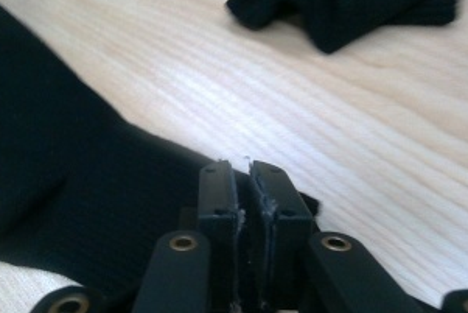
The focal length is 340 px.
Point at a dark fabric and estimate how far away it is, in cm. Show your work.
Location: (342, 13)
Edges: (238, 21), (451, 21)
Size in pixels = 451 − 238 = 213 px
Actual size ≈ 10.8 cm
Distance from the camera = focal length × actual size / size in pixels = 340 × 10.8 / 213 = 17.2 cm
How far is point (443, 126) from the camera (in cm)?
14.7
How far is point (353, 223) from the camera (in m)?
0.13
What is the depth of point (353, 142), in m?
0.15
